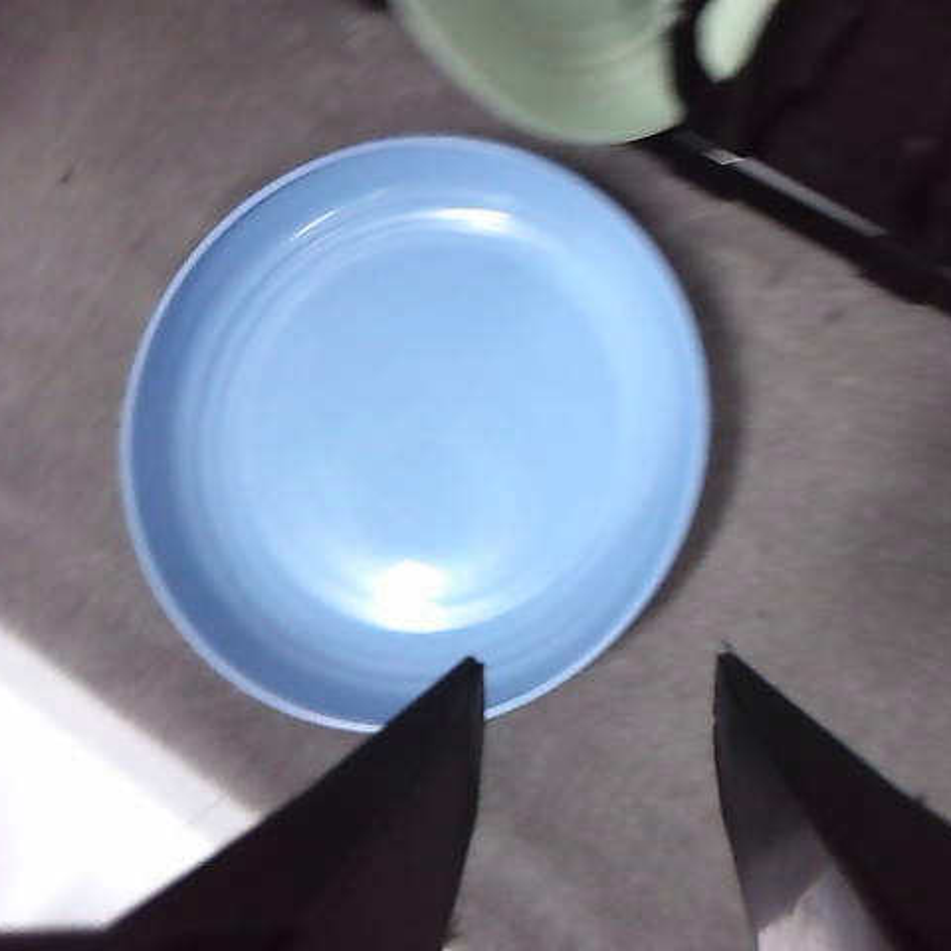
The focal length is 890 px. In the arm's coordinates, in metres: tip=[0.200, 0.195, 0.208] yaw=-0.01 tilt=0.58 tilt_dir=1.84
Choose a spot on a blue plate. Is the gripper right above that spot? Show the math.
Blue plate: pixel (411, 426)
Going straight down, the gripper lands at: (689, 658)
Offset right in the image ≈ -0.100 m
Offset up in the image ≈ 0.081 m
Image right, in the arm's axes = (cos(yaw), sin(yaw)) = (cos(-0.01), sin(-0.01)) = (1.000, -0.010)
Image up, in the arm's axes = (-sin(yaw), cos(yaw)) = (0.010, 1.000)
Move = offset right × image right + offset up × image up = -0.100 × (1.000, -0.010) + 0.081 × (0.010, 1.000) = (-0.099, 0.082) m
Goal = tip + move = (0.200, 0.195) + (-0.099, 0.082) = (0.101, 0.277) m
Length of the move = √((-0.099)² + 0.082²) = 0.129 m
Lined up (within 0.02 m)? 0.129 ≥ 0.02, so no
